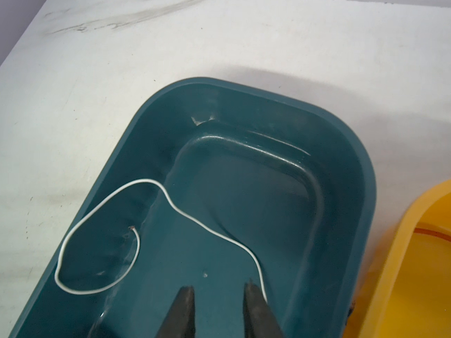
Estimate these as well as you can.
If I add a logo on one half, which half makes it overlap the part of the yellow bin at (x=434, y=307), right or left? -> Right.
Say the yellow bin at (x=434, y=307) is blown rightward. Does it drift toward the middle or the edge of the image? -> The edge.
